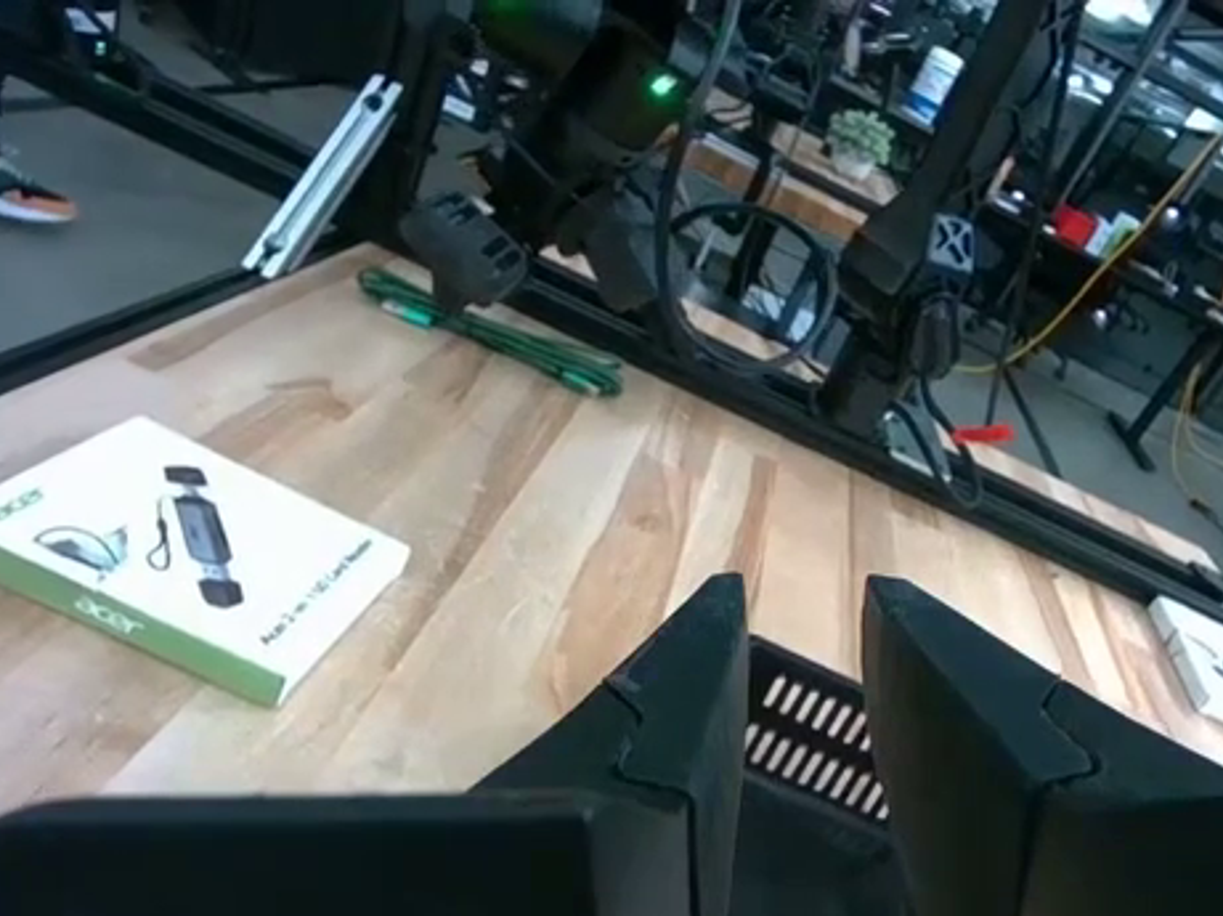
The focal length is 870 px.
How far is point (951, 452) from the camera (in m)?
0.661
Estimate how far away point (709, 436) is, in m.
0.571
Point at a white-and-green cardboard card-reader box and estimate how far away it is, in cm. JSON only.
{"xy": [139, 532], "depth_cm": 28.7}
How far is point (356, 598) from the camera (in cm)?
30.9
